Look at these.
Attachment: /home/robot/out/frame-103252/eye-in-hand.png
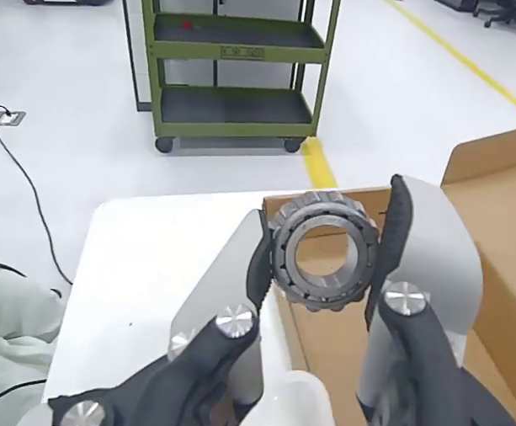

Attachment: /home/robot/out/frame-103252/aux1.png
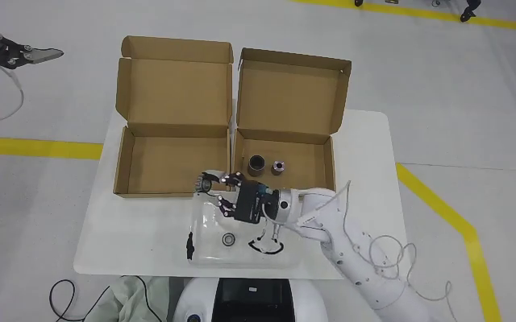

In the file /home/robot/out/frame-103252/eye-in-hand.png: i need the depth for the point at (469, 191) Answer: 0.46 m
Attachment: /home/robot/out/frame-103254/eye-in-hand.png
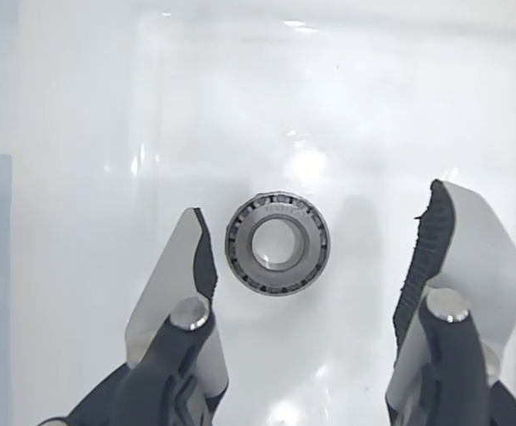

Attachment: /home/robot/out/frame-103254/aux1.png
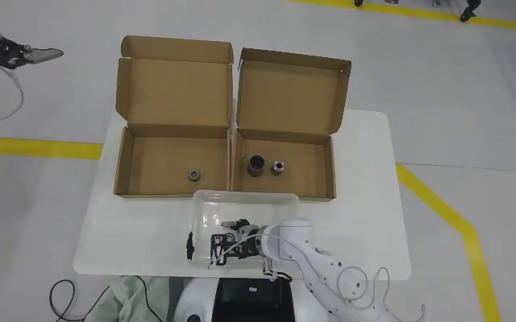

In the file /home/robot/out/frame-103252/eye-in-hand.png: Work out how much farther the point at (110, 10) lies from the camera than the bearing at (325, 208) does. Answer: 2.78 m
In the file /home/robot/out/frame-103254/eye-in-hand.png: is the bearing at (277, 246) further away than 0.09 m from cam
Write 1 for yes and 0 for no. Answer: 1
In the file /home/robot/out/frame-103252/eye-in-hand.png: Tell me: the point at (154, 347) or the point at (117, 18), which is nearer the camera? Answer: The point at (154, 347)
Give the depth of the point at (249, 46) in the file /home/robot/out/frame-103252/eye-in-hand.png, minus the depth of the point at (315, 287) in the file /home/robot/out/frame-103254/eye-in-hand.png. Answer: 1.23 m
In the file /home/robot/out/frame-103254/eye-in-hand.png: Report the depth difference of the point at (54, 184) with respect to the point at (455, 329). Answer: 0.09 m
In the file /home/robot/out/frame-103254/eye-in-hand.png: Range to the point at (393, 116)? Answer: 0.16 m
